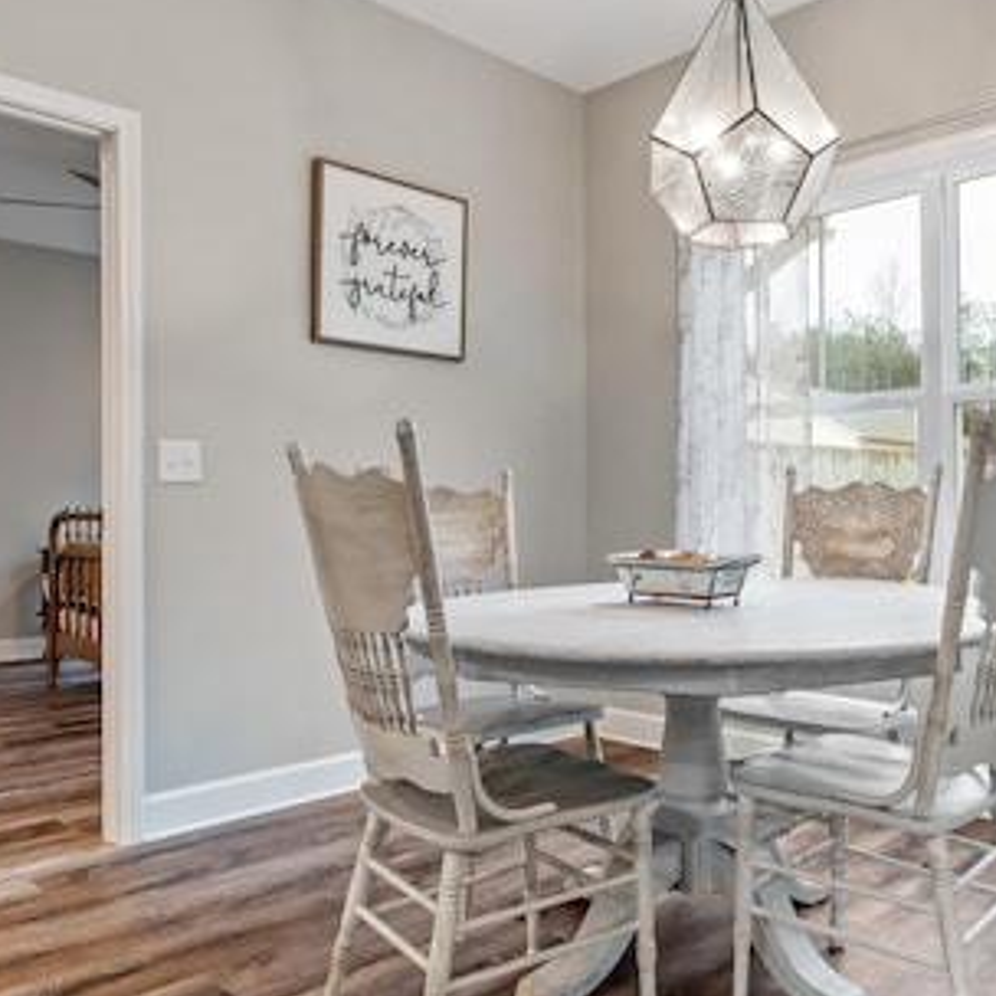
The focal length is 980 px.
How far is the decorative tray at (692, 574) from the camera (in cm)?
201.0
